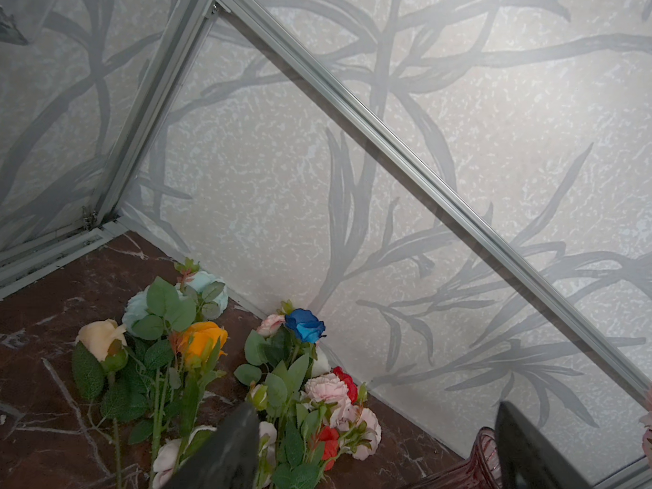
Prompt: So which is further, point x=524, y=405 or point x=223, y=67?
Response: point x=524, y=405

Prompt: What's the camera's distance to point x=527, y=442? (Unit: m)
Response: 0.069 meters

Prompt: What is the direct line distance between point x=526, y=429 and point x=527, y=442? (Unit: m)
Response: 0.004 meters

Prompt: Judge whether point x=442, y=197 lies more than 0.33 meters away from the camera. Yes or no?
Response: yes

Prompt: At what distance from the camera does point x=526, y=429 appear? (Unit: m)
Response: 0.073 meters

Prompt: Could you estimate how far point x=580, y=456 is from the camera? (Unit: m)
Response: 0.680 meters

